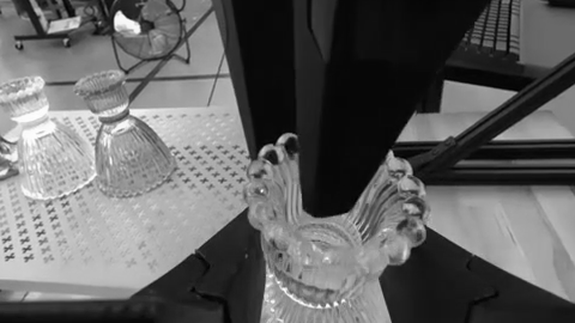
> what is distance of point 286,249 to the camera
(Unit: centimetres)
8.8
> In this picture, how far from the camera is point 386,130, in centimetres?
7.9
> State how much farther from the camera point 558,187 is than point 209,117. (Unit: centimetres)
7.0
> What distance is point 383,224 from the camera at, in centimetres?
9.3
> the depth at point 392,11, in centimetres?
6.2
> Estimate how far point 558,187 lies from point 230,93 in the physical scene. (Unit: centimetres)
234.0
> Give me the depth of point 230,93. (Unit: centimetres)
265.6
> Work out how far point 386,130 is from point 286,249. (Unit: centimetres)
3.4
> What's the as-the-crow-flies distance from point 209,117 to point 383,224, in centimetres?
35.0
